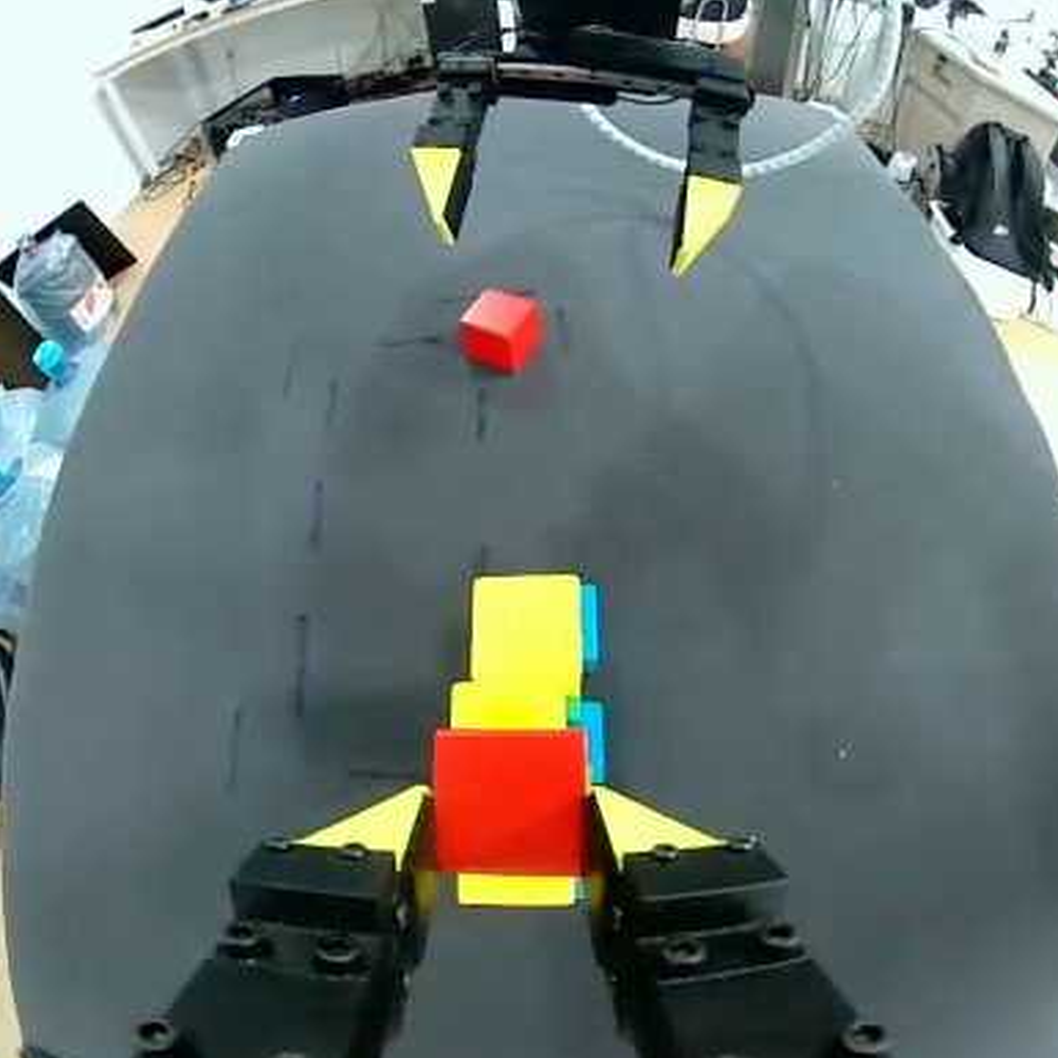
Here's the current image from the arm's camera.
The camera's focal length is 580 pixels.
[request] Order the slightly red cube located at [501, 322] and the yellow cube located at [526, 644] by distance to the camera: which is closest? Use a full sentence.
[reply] Comparing how far the slightly red cube located at [501, 322] and the yellow cube located at [526, 644] are from the camera, the nearer is the yellow cube.
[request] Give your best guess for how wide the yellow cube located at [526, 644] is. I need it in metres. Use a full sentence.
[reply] For the yellow cube located at [526, 644], the width is 0.029 m.
